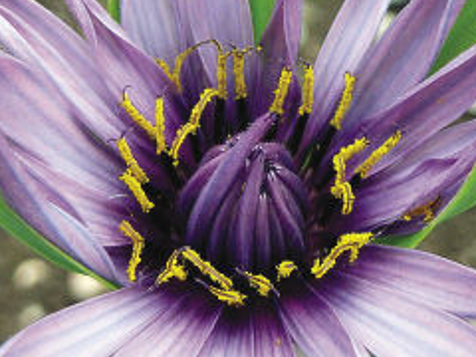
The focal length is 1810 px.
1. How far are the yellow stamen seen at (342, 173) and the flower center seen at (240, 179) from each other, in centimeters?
0.8
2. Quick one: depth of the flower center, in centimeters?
11.2
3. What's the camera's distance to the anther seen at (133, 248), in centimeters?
11.5
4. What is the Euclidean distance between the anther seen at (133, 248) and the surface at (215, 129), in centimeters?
1.2
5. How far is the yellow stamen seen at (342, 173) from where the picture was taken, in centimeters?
11.7
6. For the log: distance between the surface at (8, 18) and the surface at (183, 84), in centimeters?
1.6
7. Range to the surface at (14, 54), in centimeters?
10.9
